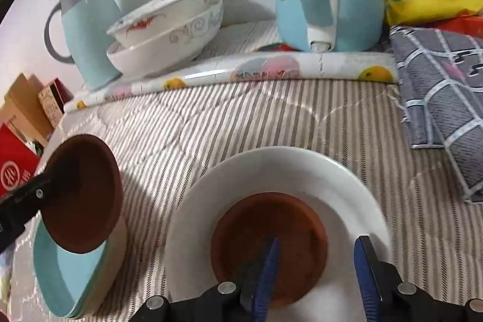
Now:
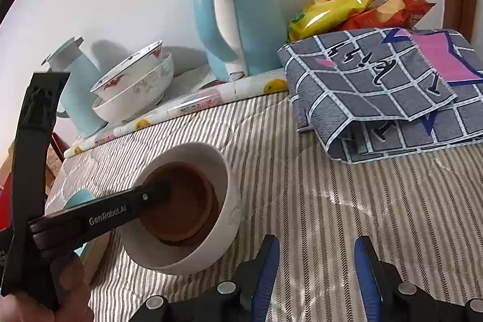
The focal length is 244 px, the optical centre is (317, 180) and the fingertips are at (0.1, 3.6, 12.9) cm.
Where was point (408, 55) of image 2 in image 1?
out of view
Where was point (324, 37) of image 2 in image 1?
[449, 36]
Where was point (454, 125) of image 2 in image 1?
out of view
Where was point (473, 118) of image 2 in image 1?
out of view
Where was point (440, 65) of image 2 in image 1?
out of view
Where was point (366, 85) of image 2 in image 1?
out of view
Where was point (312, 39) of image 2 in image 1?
[433, 32]
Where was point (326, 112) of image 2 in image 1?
[477, 147]
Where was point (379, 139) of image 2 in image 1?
out of view
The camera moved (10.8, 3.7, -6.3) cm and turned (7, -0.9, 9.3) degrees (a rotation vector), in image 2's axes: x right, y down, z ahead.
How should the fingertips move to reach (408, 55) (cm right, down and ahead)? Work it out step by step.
In image 1: out of view, so can't triangulate
Depth by eye ≈ 25.7 cm
Right of the camera ≈ 11.3 cm
Down from the camera ≈ -15.3 cm
From the fingertips = (right, down, depth) − fingertips = (11.3, -15.3, 25.7) − (0.1, 3.6, 12.9) = (11.2, -18.9, 12.8) cm
If I closed now, would that point be between the fingertips? no
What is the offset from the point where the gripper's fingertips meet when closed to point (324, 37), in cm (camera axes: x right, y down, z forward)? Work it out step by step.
In image 1: (449, 36)
Lens distortion: too large to triangulate
Depth by eye ≈ 27.6 cm
Right of the camera ≈ 1.0 cm
Down from the camera ≈ -18.4 cm
From the fingertips = (right, down, depth) − fingertips = (1.0, -18.4, 27.6) − (0.1, 3.6, 12.9) = (0.9, -22.0, 14.7) cm
If I closed now, would that point be between the fingertips? no
